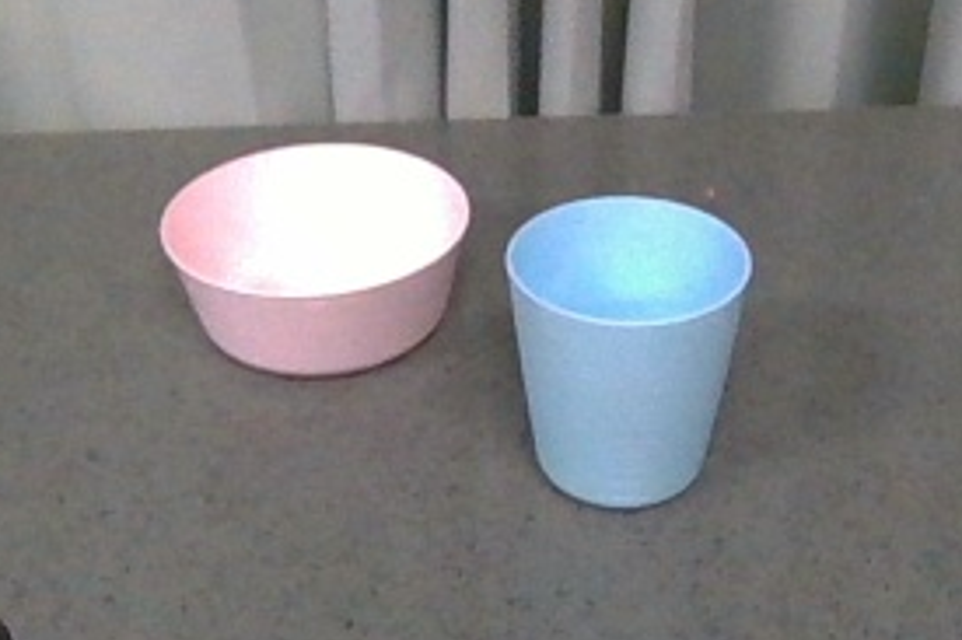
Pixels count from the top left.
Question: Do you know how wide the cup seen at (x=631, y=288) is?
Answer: 6.5 cm

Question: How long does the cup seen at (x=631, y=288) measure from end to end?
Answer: 10.3 cm

